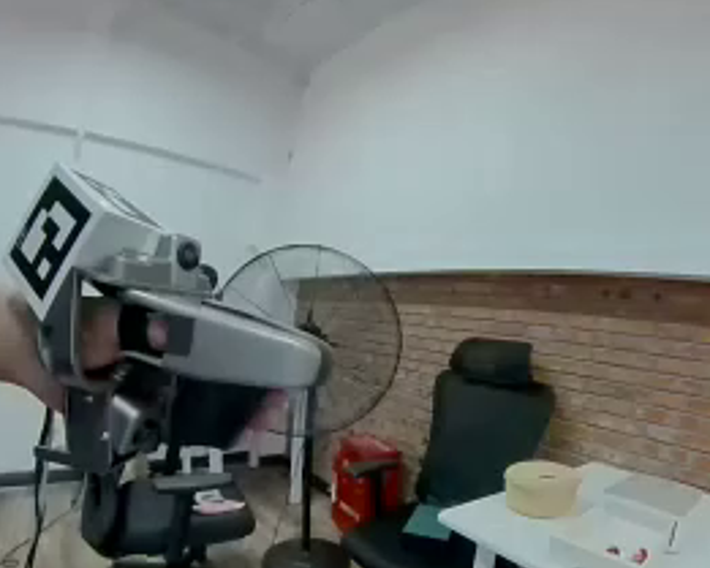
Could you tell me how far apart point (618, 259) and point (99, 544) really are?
about 192.6 cm
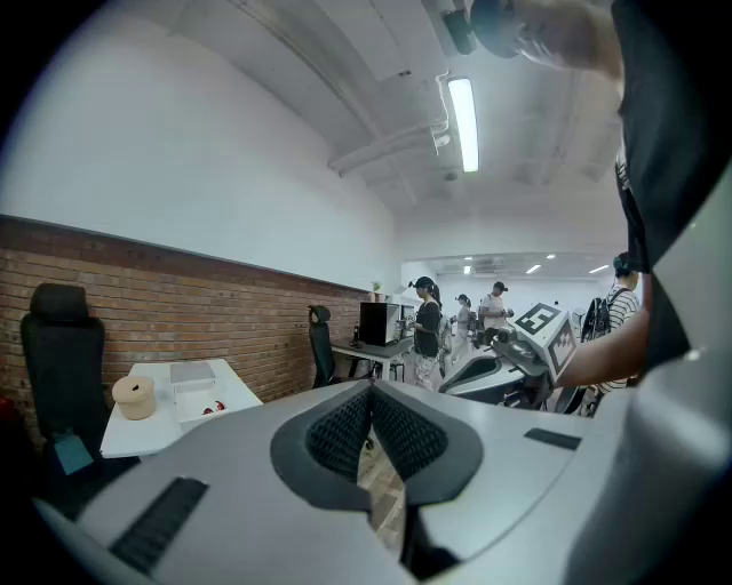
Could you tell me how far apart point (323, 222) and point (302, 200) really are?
about 32.3 cm
